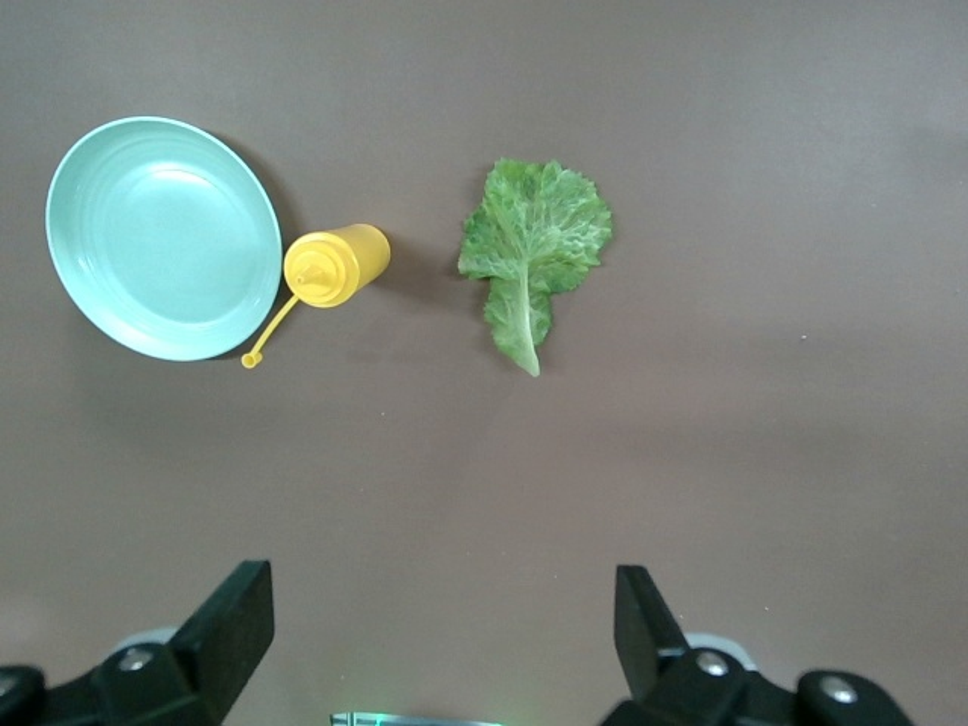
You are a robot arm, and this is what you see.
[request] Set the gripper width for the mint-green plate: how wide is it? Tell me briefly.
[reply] From the image, the width of the mint-green plate is estimated at 19.4 cm.
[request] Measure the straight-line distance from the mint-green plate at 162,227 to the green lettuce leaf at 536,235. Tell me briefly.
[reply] From the mint-green plate at 162,227 to the green lettuce leaf at 536,235 it is 32.0 cm.
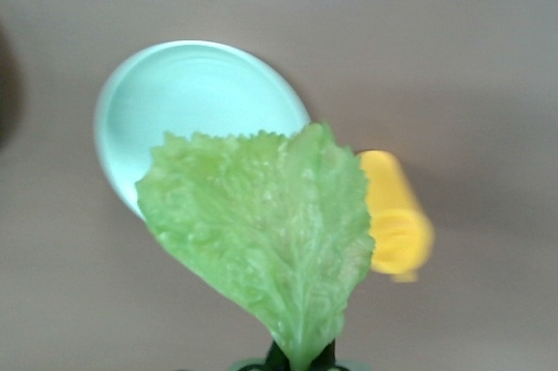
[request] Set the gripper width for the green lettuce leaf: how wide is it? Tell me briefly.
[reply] From the image, the width of the green lettuce leaf is estimated at 7.9 cm.
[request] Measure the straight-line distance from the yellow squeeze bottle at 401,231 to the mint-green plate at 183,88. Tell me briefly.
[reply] From the yellow squeeze bottle at 401,231 to the mint-green plate at 183,88 it is 24.4 cm.
